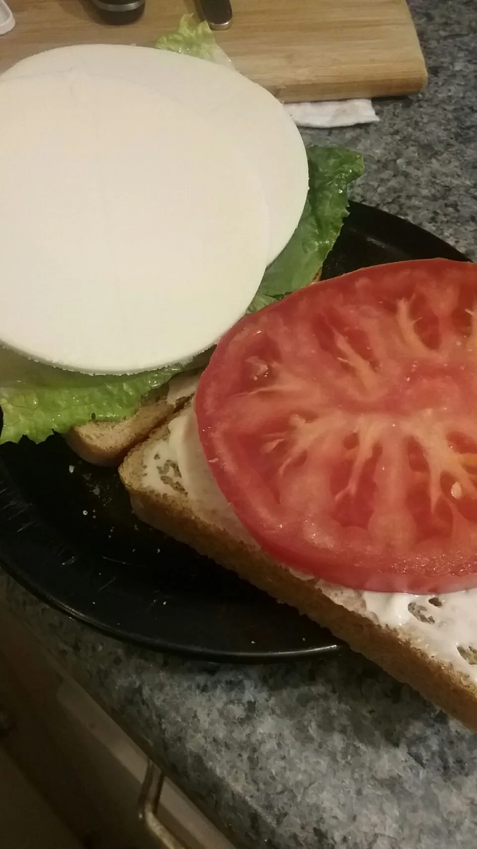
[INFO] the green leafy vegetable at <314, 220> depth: 34.6 centimetres.
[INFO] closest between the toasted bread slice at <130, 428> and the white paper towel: The toasted bread slice.
